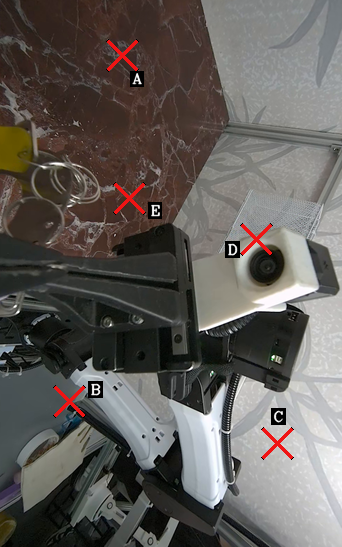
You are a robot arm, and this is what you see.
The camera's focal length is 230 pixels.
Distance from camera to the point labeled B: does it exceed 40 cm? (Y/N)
Y
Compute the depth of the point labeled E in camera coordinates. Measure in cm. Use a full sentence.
In camera coordinates, the point labeled E has a depth of 56.5 cm.
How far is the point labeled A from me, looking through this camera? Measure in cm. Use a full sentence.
From the viewpoint of this photo, the point labeled A is 40.7 cm away.
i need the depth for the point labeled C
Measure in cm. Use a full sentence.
Along the camera's viewing axis, the point labeled C is 58.0 cm out.
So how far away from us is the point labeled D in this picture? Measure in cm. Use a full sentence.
The range from the camera to the point labeled D is 12.7 cm.
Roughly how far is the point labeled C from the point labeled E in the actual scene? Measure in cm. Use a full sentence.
Between the point labeled C and the point labeled E, the distance is 68.8 cm.
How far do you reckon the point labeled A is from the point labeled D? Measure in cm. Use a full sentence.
The 3D distance between the point labeled A and the point labeled D comes to 48.1 cm.
